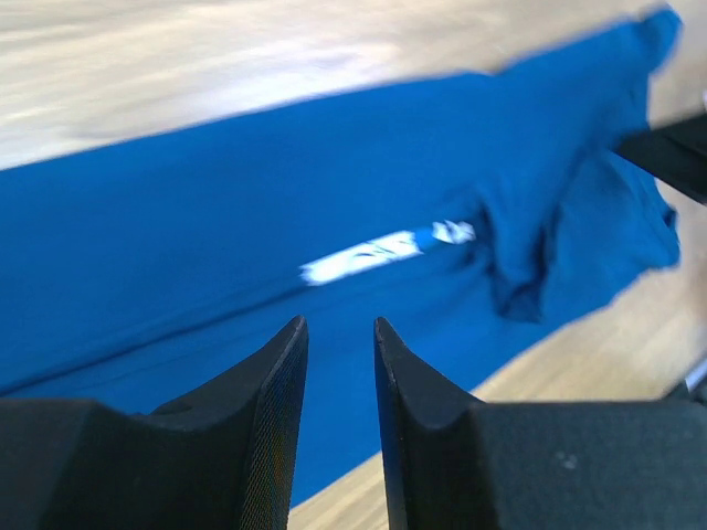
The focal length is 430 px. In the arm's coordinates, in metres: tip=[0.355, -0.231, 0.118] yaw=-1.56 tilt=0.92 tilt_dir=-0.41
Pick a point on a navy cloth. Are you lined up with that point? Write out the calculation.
Navy cloth: pixel (156, 253)
Where the gripper would land, going straight down: (260, 295)
Gap right in the picture ≈ -0.051 m
Gap up in the picture ≈ 0.024 m
Picture right, in the arm's axes = (cos(yaw), sin(yaw)) = (cos(-1.56), sin(-1.56)) = (0.011, -1.000)
Picture up, in the arm's axes = (-sin(yaw), cos(yaw)) = (1.000, 0.011)
Move = gap right · picture right + gap up · picture up = -0.051 · (0.011, -1.000) + 0.024 · (1.000, 0.011) = (0.023, 0.051) m
New position = tip + move = (0.355, -0.231) + (0.023, 0.051) = (0.378, -0.180) m
Length of the move = √(0.023² + 0.051²) = 0.056 m
Lined up (within 0.02 m)? 0.056 ≥ 0.02, so no
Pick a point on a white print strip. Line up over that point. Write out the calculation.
White print strip: pixel (401, 245)
Where the gripper would land, going straight down: (260, 295)
Gap right in the picture ≈ 0.091 m
Gap up in the picture ≈ 0.027 m
Picture right, in the arm's axes = (cos(yaw), sin(yaw)) = (cos(-1.56), sin(-1.56)) = (0.011, -1.000)
Picture up, in the arm's axes = (-sin(yaw), cos(yaw)) = (1.000, 0.011)
Move = gap right · picture right + gap up · picture up = 0.091 · (0.011, -1.000) + 0.027 · (1.000, 0.011) = (0.028, -0.091) m
New position = tip + move = (0.355, -0.231) + (0.028, -0.091) = (0.383, -0.322) m
Length of the move = √(0.028² + (-0.091)²) = 0.095 m
Already lined up (within 0.02 m)? 0.095 ≥ 0.02, so no
